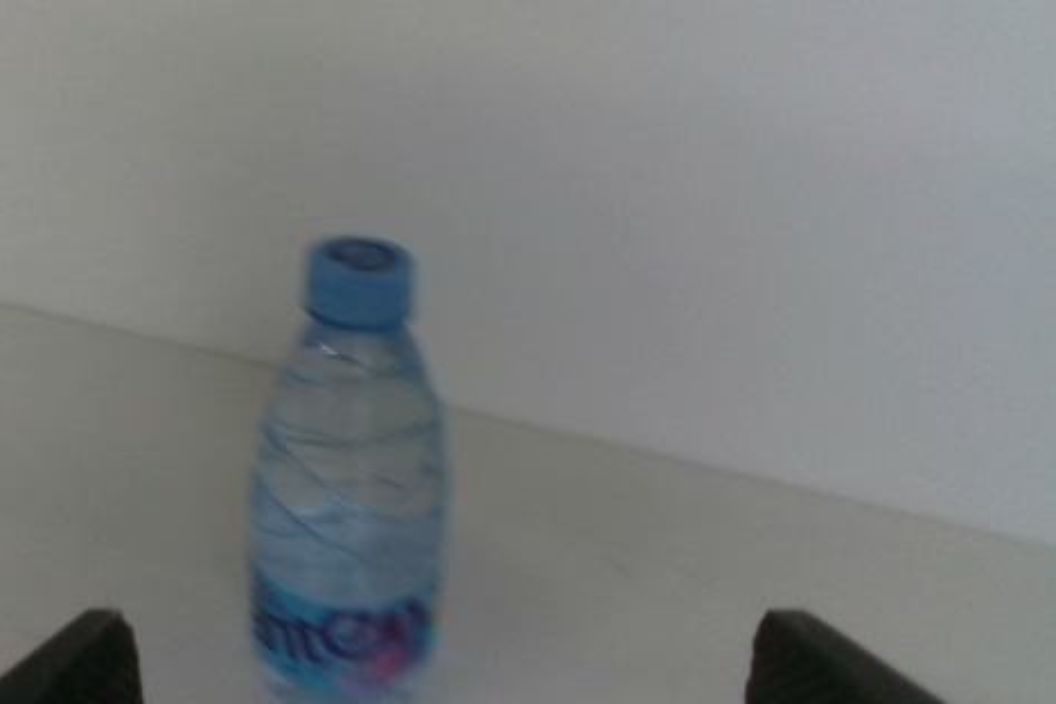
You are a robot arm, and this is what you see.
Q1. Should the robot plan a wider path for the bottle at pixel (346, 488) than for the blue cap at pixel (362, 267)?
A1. Yes

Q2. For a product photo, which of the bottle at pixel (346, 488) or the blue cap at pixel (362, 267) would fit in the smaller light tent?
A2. The blue cap

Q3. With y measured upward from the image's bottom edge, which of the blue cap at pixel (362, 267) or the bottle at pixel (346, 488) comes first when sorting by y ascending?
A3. The bottle

